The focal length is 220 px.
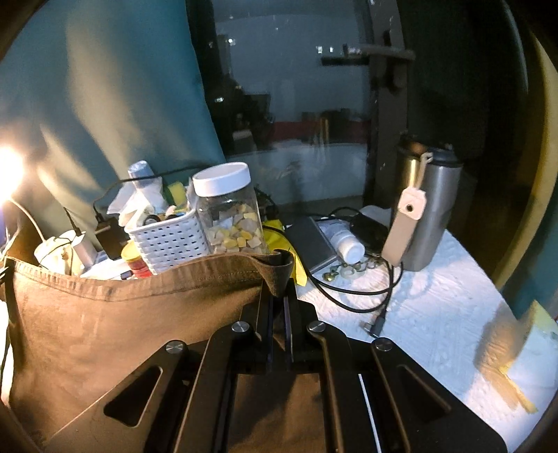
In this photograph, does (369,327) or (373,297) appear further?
(373,297)

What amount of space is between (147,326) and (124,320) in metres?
0.040

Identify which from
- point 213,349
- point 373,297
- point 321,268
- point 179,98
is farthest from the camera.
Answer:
point 321,268

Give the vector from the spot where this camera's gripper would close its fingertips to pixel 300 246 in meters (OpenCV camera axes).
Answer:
(0.033, -0.010, 0.166)

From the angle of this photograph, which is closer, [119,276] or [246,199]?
[246,199]

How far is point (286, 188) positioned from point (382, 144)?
201 mm

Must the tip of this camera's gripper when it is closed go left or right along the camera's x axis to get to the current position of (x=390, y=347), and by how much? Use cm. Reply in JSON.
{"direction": "right", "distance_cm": 4.0}

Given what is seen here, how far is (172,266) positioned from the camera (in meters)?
0.251

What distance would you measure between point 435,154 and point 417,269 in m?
0.153

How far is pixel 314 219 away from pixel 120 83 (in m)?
0.337

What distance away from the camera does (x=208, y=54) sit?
0.243 meters

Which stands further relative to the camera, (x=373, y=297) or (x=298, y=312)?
(x=373, y=297)

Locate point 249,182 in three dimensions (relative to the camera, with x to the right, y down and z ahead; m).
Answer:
(-0.029, -0.049, 0.232)

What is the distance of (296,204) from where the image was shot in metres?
0.415

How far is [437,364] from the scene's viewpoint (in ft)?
0.450

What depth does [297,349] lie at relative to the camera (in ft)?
0.227

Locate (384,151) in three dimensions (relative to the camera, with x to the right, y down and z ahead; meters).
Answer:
(0.199, -0.139, 0.341)

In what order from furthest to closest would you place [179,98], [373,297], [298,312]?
[373,297], [179,98], [298,312]

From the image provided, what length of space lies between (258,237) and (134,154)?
0.199m

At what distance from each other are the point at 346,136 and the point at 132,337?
43.0 centimetres

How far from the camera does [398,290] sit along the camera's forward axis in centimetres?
22.5

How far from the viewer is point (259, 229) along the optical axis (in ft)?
0.819

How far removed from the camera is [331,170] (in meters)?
0.387

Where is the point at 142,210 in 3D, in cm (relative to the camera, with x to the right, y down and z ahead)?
(-17.3, -2.2, 23.9)

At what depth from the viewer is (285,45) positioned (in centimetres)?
24.6

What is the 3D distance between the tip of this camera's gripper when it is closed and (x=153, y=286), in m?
0.134

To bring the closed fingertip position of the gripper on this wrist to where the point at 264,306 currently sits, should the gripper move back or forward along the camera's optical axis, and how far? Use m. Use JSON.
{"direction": "back", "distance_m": 0.038}
